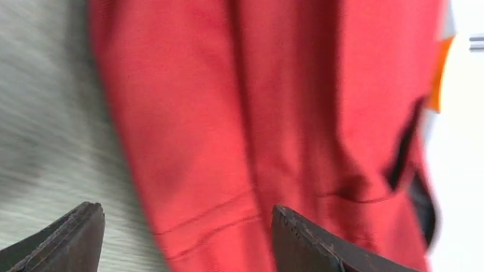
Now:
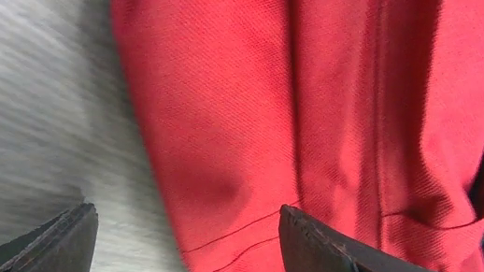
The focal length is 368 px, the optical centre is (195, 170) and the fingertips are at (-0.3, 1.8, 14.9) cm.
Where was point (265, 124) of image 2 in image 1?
[221, 125]
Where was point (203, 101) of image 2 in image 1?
[169, 107]
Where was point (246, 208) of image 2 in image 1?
[210, 195]
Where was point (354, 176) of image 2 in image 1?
[295, 165]
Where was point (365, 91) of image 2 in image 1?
[297, 95]
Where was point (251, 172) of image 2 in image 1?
[213, 164]
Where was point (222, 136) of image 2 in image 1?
[187, 136]
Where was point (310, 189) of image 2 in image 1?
[262, 178]
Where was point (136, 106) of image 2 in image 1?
[114, 111]
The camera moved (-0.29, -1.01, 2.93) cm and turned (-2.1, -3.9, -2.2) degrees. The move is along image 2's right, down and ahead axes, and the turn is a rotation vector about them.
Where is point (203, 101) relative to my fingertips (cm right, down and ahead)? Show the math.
Same point in image 1: (169, 107)
Lens distortion: small
Without the rotation = (169, 107) rotated by (2.1, 3.9, 2.2) degrees = (197, 93)
Disparity in y = 93 - 101 = -8 px, too small to triangulate
Depth by eye: about 13.1 cm
Right of the camera = (x - centre x) * depth / focal length = (203 - 195) * 13.1 / 368 = 0.3 cm
Down from the camera = (y - centre y) * depth / focal length = (101 - 170) * 13.1 / 368 = -2.5 cm
From the fingertips = (right, down, depth) - fingertips = (0.3, -2.5, 13.1) - (-0.3, 1.8, 14.9) = (0.6, -4.3, -1.8) cm
Between the fingers? no
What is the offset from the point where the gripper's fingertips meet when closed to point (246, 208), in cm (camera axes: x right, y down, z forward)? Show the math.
Same point in image 1: (210, 195)
Lens distortion: small
Without the rotation = (210, 195) rotated by (2.1, 3.9, 2.2) degrees = (234, 183)
Disparity in y = 183 - 208 = -25 px
Pixels from centre = 183 - 170 = 13 px
Depth = (focal length * move down - pixels from centre * move ahead) / disparity = (368 * (-1.01) - 13 * 2.93) / (-25) = (-371.68 - 38.09) / (-25) = -409.77 / (-25) = 16.4 cm
Right of the camera = (x - centre x) * depth / focal length = (246 - 195) * 16.4 / 368 = 2.3 cm
Down from the camera = (y - centre y) * depth / focal length = (208 - 170) * 16.4 / 368 = 1.7 cm
From the fingertips = (right, down, depth) - fingertips = (2.3, 1.7, 16.4) - (-0.3, 1.8, 14.9) = (2.6, -0.1, 1.5) cm
Between the fingers? maybe
